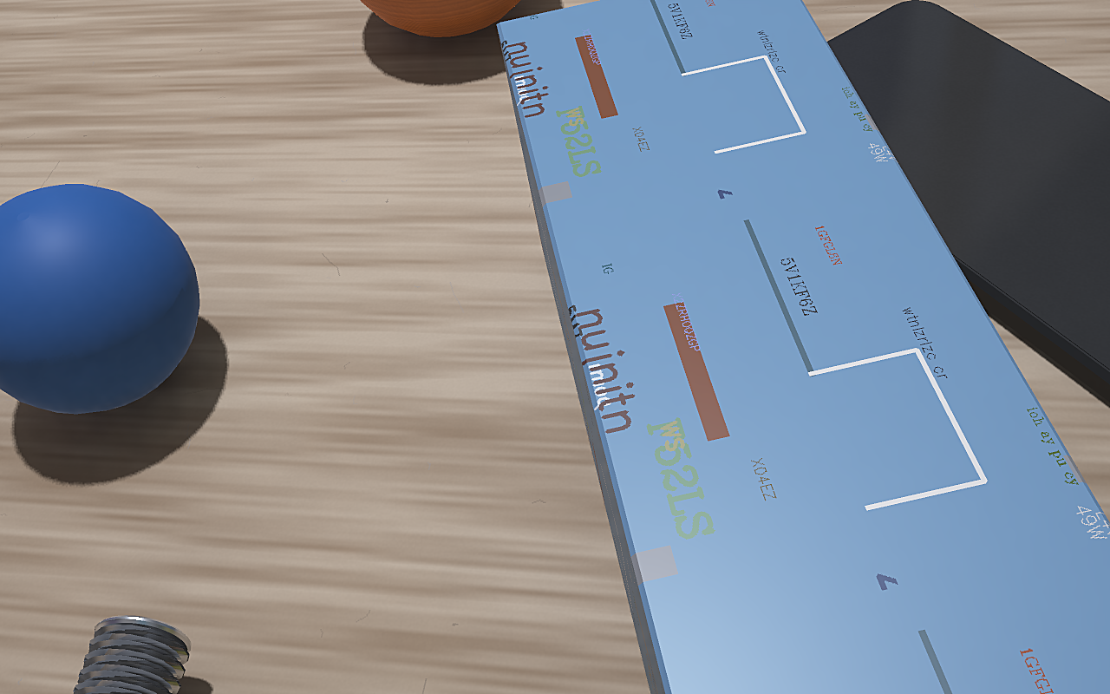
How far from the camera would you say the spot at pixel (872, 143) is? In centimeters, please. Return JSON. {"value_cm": 21.0}
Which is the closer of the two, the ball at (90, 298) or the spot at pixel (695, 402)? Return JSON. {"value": "spot at pixel (695, 402)"}
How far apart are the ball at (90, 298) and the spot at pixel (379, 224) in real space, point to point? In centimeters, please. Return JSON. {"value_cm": 9.2}
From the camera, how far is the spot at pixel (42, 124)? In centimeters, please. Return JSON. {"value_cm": 37.9}
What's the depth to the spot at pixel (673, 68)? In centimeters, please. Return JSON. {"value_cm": 23.3}
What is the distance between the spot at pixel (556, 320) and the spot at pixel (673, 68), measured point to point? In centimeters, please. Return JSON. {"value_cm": 8.1}
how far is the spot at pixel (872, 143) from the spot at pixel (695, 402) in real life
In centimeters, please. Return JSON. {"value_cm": 6.8}
